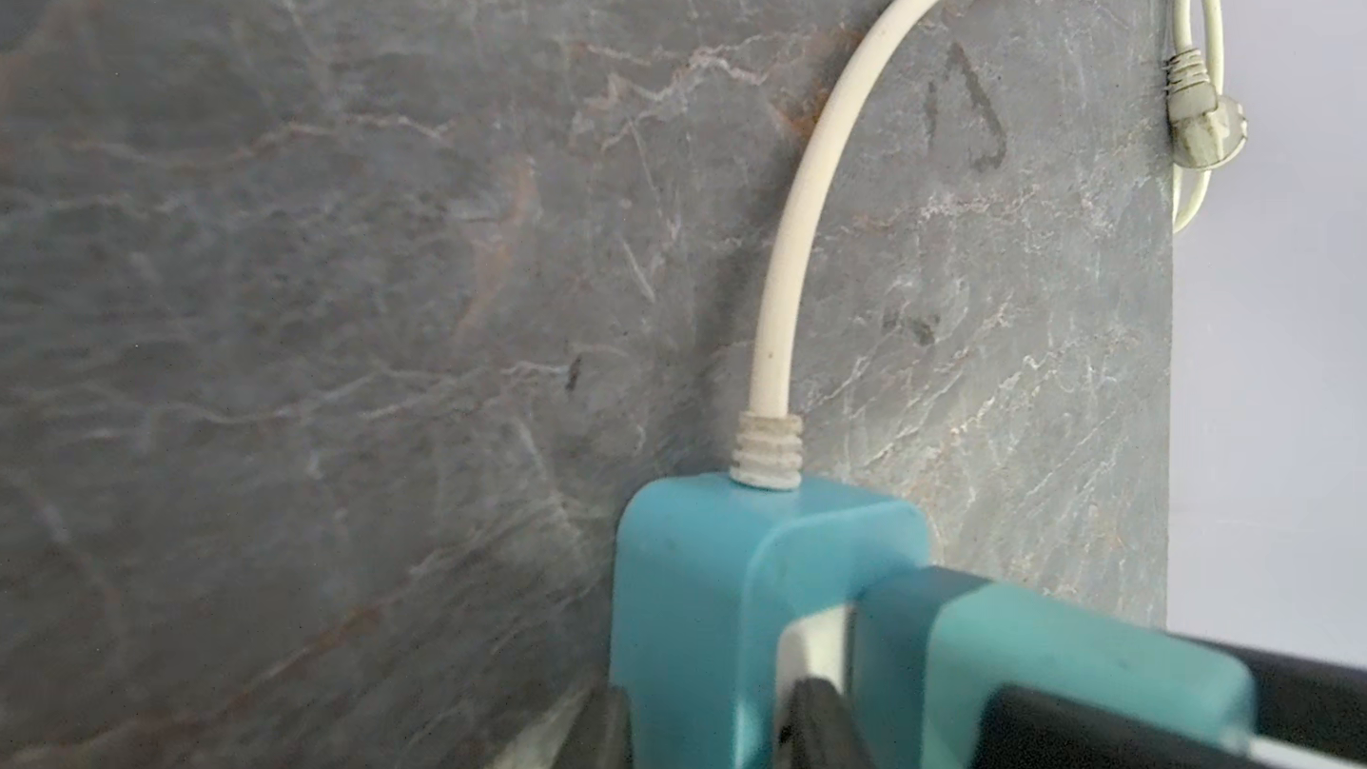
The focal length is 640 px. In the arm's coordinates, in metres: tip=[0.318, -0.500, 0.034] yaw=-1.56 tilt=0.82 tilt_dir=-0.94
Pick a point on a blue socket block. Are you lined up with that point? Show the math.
Blue socket block: at (736, 560)
Where the gripper would land if lowered straight down: (688, 727)
Offset right in the picture ≈ 0.003 m
Offset up in the picture ≈ 0.024 m
Picture right, in the arm's axes = (cos(yaw), sin(yaw)) = (cos(-1.56), sin(-1.56)) = (0.011, -1.000)
Picture up, in the arm's axes = (-sin(yaw), cos(yaw)) = (1.000, 0.011)
Move = offset right * picture right + offset up * picture up = 0.003 * (0.011, -1.000) + 0.024 * (1.000, 0.011) = (0.024, -0.003) m
Goal = tip + move = (0.318, -0.500) + (0.024, -0.003) = (0.342, -0.503) m
Length of the move = sqrt(0.024^2 + (-0.003)^2) = 0.024 m
Lined up (within 0.02 m)? 0.024 >= 0.02, so no
